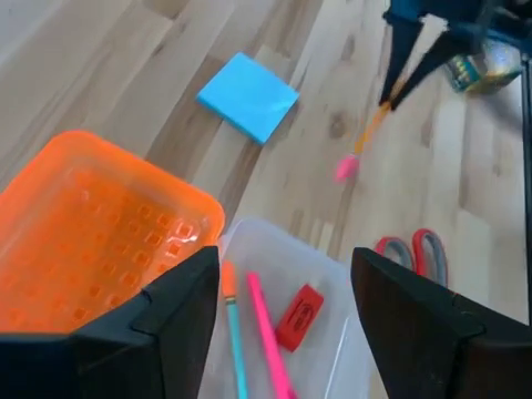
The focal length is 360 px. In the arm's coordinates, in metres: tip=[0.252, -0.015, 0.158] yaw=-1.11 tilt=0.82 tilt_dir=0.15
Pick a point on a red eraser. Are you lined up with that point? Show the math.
Red eraser: pixel (298, 316)
Going straight down, the gripper lands at: (200, 324)
Error right in the picture ~ 0.075 m
Error up in the picture ~ 0.006 m
Picture right, in the arm's axes = (cos(yaw), sin(yaw)) = (cos(-1.11), sin(-1.11)) = (0.445, -0.896)
Picture up, in the arm's axes = (-sin(yaw), cos(yaw)) = (0.896, 0.445)
Move = error right * picture right + error up * picture up = 0.075 * (0.445, -0.896) + 0.006 * (0.896, 0.445) = (0.039, -0.065) m
Target = tip + move = (0.252, -0.015) + (0.039, -0.065) = (0.291, -0.080) m
Length of the move = sqrt(0.039**2 + (-0.065)**2) = 0.076 m
Lined up (within 0.02 m)? 0.076 >= 0.02, so no
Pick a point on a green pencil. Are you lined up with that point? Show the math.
Green pencil: pixel (233, 323)
Going straight down, the gripper lands at: (200, 324)
Error right in the picture ~ 0.024 m
Error up in the picture ~ 0.001 m
Picture right, in the arm's axes = (cos(yaw), sin(yaw)) = (cos(-1.11), sin(-1.11)) = (0.445, -0.896)
Picture up, in the arm's axes = (-sin(yaw), cos(yaw)) = (0.896, 0.445)
Move = error right * picture right + error up * picture up = 0.024 * (0.445, -0.896) + 0.001 * (0.896, 0.445) = (0.012, -0.021) m
Target = tip + move = (0.252, -0.015) + (0.012, -0.021) = (0.264, -0.036) m
Length of the move = sqrt(0.012**2 + (-0.021)**2) = 0.024 m
Lined up (within 0.02 m)? 0.024 >= 0.02, so no
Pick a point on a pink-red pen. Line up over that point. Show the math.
Pink-red pen: pixel (268, 334)
Going straight down, the gripper lands at: (200, 324)
Error right in the picture ~ 0.050 m
Error up in the picture ~ -0.007 m
Picture right, in the arm's axes = (cos(yaw), sin(yaw)) = (cos(-1.11), sin(-1.11)) = (0.445, -0.896)
Picture up, in the arm's axes = (-sin(yaw), cos(yaw)) = (0.896, 0.445)
Move = error right * picture right + error up * picture up = 0.050 * (0.445, -0.896) + (-0.007) * (0.896, 0.445) = (0.016, -0.048) m
Target = tip + move = (0.252, -0.015) + (0.016, -0.048) = (0.268, -0.063) m
Length of the move = sqrt(0.016**2 + (-0.048)**2) = 0.051 m
Lined up before moving (within 0.02 m)? 0.051 >= 0.02, so no
